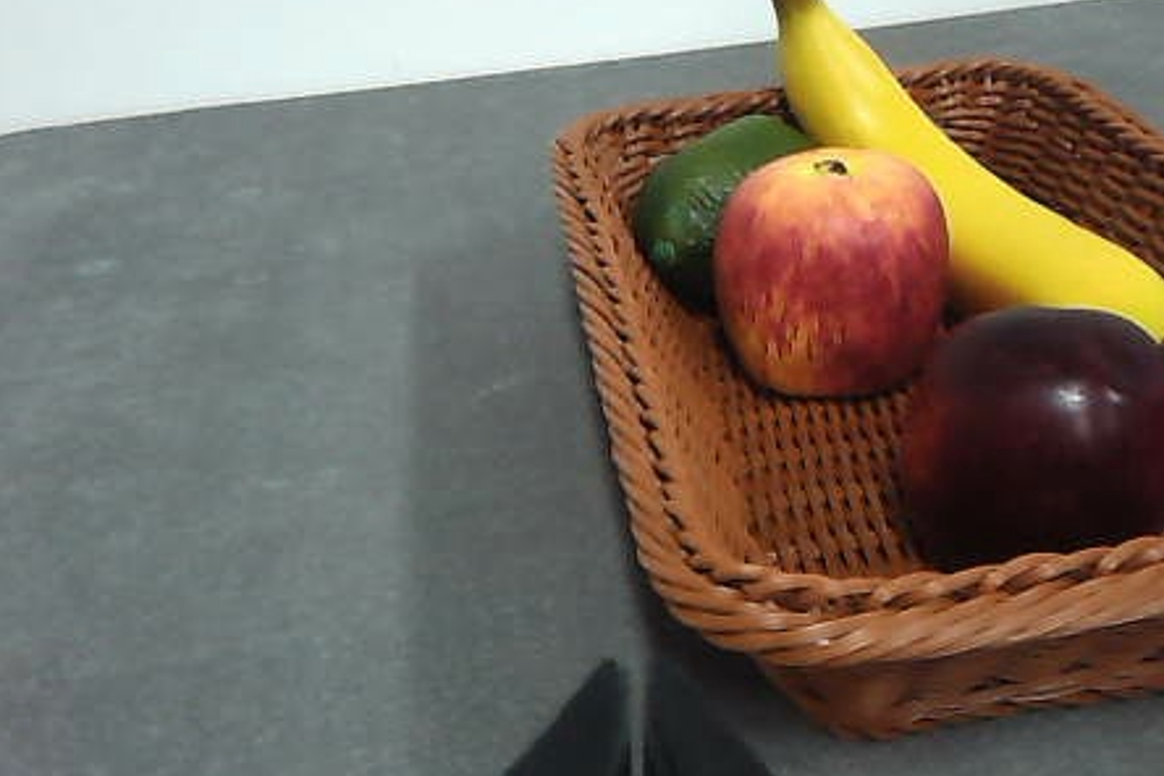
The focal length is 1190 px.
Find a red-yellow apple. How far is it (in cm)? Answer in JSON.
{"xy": [832, 250], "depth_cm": 32.5}
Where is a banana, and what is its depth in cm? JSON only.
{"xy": [1018, 250], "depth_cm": 35.4}
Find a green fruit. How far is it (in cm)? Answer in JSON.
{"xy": [680, 208], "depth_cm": 39.0}
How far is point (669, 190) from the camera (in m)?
0.395
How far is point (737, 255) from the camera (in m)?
0.342
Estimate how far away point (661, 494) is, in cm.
24.3
